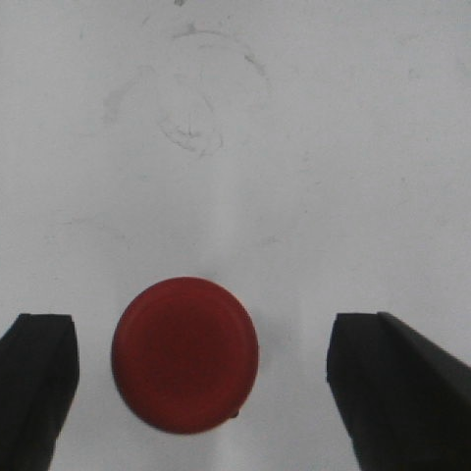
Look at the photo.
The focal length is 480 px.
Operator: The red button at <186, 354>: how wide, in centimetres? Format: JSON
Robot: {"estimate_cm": 4.4}
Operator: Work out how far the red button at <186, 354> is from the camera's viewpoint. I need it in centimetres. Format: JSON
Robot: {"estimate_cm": 14.9}
